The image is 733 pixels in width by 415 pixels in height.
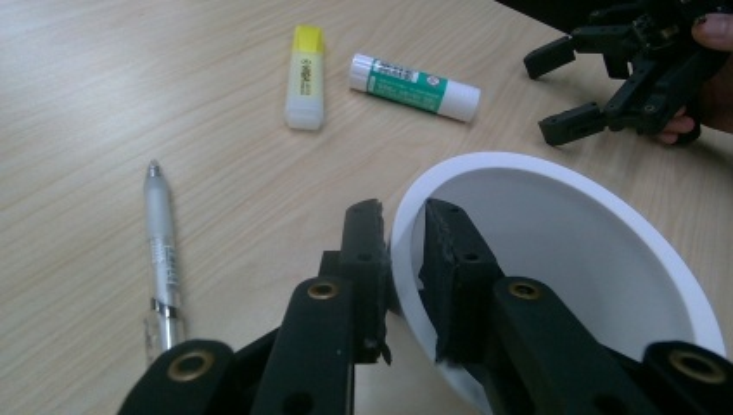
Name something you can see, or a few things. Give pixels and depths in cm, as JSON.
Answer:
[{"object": "silver pen", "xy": [163, 255], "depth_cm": 17.3}]

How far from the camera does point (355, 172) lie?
0.239 metres

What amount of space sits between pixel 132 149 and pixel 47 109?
63 mm

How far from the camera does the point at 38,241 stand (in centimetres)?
17.7

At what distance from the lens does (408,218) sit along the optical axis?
0.357ft

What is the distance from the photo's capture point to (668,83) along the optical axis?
0.234 metres

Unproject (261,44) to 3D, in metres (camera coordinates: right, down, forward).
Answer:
(-0.087, -0.136, 0.311)

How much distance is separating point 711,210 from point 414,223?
0.978 ft

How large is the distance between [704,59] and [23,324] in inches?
15.62

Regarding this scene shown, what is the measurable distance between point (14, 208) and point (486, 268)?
8.94 inches

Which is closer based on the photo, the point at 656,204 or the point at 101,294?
the point at 101,294

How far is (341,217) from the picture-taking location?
216 millimetres

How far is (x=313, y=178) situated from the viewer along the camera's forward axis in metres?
0.229

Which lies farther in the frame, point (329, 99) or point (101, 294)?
point (329, 99)

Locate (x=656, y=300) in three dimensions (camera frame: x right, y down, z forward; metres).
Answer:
(0.079, 0.025, 0.101)

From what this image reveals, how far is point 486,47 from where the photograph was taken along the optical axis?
0.375m

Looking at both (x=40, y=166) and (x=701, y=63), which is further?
(x=701, y=63)

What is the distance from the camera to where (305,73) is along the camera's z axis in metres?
0.271
